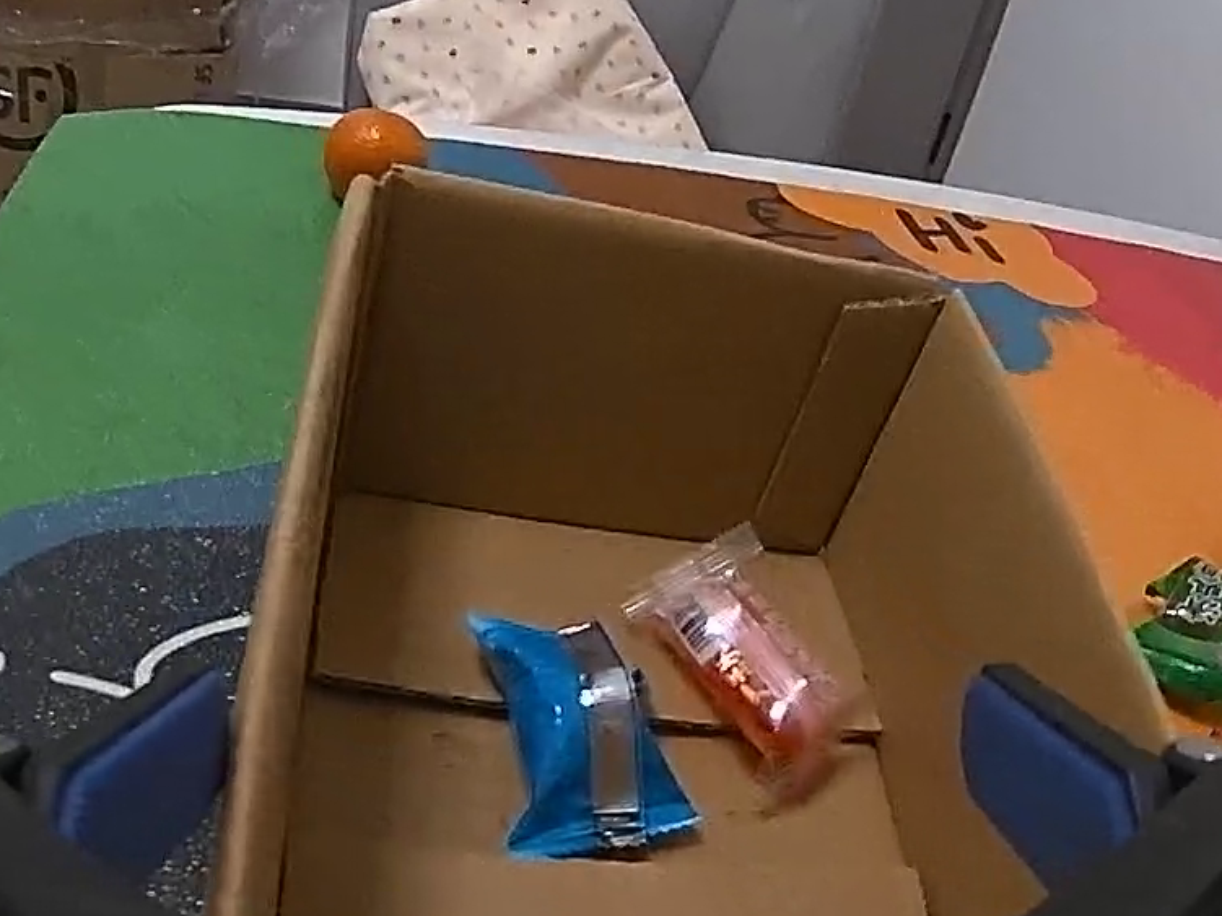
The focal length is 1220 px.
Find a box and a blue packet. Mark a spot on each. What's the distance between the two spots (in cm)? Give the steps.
Box: at (542, 394), depth ~ 32.0 cm
Blue packet: at (606, 791), depth ~ 25.4 cm
Gap in the image plane ~ 8.8 cm
Depth gap = 32.0 - 25.4 = 6.6 cm
Distance = sqrt(gap in the image plane**2 + depth gap**2) = sqrt(8.8**2 + 6.6**2) = 11.0 cm
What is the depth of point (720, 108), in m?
1.094
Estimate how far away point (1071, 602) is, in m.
0.230
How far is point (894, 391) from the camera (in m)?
0.315
